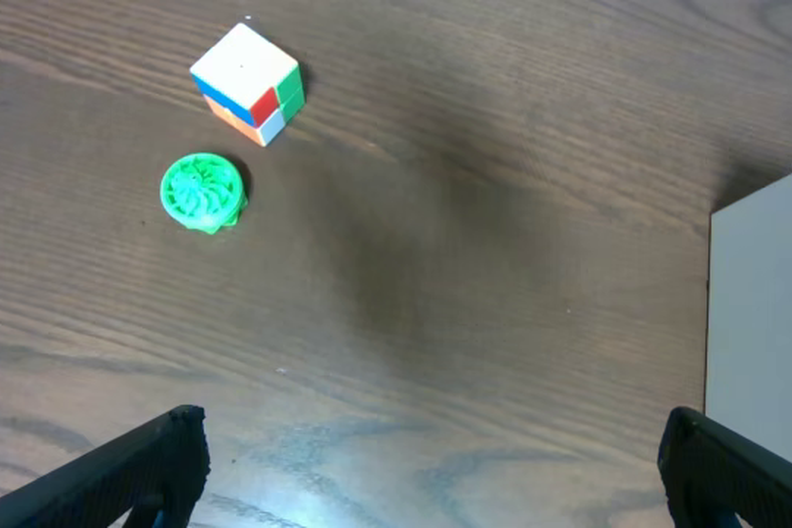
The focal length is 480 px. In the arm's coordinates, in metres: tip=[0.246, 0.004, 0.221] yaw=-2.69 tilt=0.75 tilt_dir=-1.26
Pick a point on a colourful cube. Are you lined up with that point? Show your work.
Colourful cube: at (245, 74)
Going straight down, the gripper lands at: (379, 411)
Gap right in the picture ≈ -0.096 m
Gap up in the picture ≈ 0.212 m
Picture right, in the arm's axes = (cos(yaw), sin(yaw)) = (cos(-2.69), sin(-2.69)) = (-0.900, -0.436)
Picture up, in the arm's axes = (-sin(yaw), cos(yaw)) = (0.436, -0.900)
Move = gap right * picture right + gap up * picture up = -0.096 * (-0.900, -0.436) + 0.212 * (0.436, -0.900) = (0.179, -0.149) m
Goal = tip + move = (0.246, 0.004) + (0.179, -0.149) = (0.425, -0.145) m
Distance to move = sqrt(0.179^2 + (-0.149)^2) = 0.233 m
Lined up (within 0.02 m)? 0.233 >= 0.02, so no
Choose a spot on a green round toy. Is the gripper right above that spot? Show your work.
Green round toy: at (204, 198)
Going straight down, the gripper lands at: (379, 411)
Gap right in the picture ≈ -0.121 m
Gap up in the picture ≈ 0.134 m
Picture right, in the arm's axes = (cos(yaw), sin(yaw)) = (cos(-2.69), sin(-2.69)) = (-0.900, -0.436)
Picture up, in the arm's axes = (-sin(yaw), cos(yaw)) = (0.436, -0.900)
Move = gap right * picture right + gap up * picture up = -0.121 * (-0.900, -0.436) + 0.134 * (0.436, -0.900) = (0.167, -0.068) m
Goal = tip + move = (0.246, 0.004) + (0.167, -0.068) = (0.413, -0.064) m
Distance to move = sqrt(0.167^2 + (-0.068)^2) = 0.180 m
Lined up (within 0.02 m)? 0.180 >= 0.02, so no
